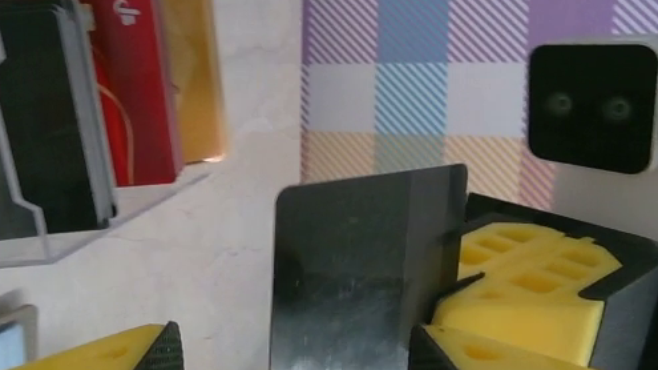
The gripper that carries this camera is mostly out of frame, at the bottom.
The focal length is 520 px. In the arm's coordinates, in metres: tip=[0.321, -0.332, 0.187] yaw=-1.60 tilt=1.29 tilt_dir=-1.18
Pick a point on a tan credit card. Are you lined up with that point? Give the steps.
Tan credit card: at (185, 0)
Spot straight below the gripper: (281, 350)
Offset right in the picture ≈ 0.120 m, ignoring height (the point only appears left of the landing spot because of the viewpoint)
Offset up in the picture ≈ 0.096 m
Picture right, in the arm's axes = (cos(yaw), sin(yaw)) = (cos(-1.60), sin(-1.60)) = (-0.029, -1.000)
Picture up, in the arm's axes = (-sin(yaw), cos(yaw)) = (1.000, -0.029)
Move = offset right * picture right + offset up * picture up = 0.120 * (-0.029, -1.000) + 0.096 * (1.000, -0.029) = (0.093, -0.123) m
Goal = tip + move = (0.321, -0.332) + (0.093, -0.123) = (0.414, -0.455) m
Length of the move = sqrt(0.093^2 + (-0.123)^2) = 0.154 m
Lined up (within 0.02 m)? 0.154 >= 0.02, so no
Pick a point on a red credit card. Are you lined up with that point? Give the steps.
Red credit card: at (132, 65)
Spot straight below the gripper: (281, 350)
Offset right in the picture ≈ 0.103 m, ignoring height (the point only appears left of the landing spot because of the viewpoint)
Offset up in the picture ≈ 0.066 m
Picture right, in the arm's axes = (cos(yaw), sin(yaw)) = (cos(-1.60), sin(-1.60)) = (-0.029, -1.000)
Picture up, in the arm's axes = (-sin(yaw), cos(yaw)) = (1.000, -0.029)
Move = offset right * picture right + offset up * picture up = 0.103 * (-0.029, -1.000) + 0.066 * (1.000, -0.029) = (0.063, -0.105) m
Goal = tip + move = (0.321, -0.332) + (0.063, -0.105) = (0.384, -0.437) m
Length of the move = sqrt(0.063^2 + (-0.105)^2) = 0.122 m
Lined up (within 0.02 m)? 0.122 >= 0.02, so no
